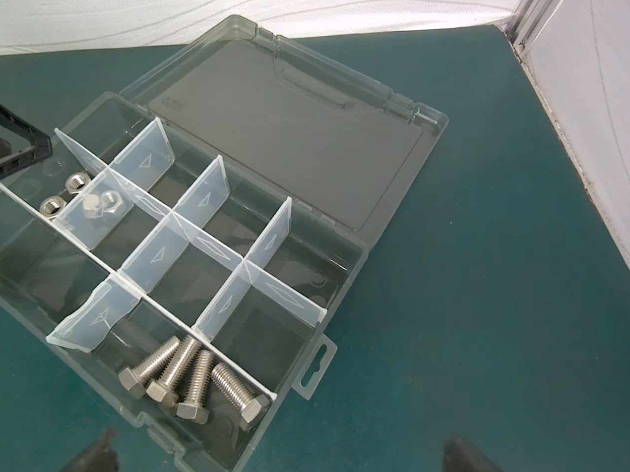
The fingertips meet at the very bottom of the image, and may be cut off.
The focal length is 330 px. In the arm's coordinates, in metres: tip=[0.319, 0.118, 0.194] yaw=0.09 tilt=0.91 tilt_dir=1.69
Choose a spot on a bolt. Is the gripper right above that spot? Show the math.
Bolt: pixel (162, 393)
Spot straight below the gripper: (281, 444)
Gap right in the picture ≈ -0.089 m
Gap up in the picture ≈ 0.033 m
Picture right, in the arm's axes = (cos(yaw), sin(yaw)) = (cos(0.09), sin(0.09)) = (0.996, 0.090)
Picture up, in the arm's axes = (-sin(yaw), cos(yaw)) = (-0.090, 0.996)
Move = gap right × picture right + gap up × picture up = -0.089 × (0.996, 0.090) + 0.033 × (-0.090, 0.996) = (-0.092, 0.025) m
Target = tip + move = (0.319, 0.118) + (-0.092, 0.025) = (0.227, 0.143) m
Distance to move = √((-0.092)² + 0.025²) = 0.095 m
Lined up (within 0.02 m)? 0.095 ≥ 0.02, so no
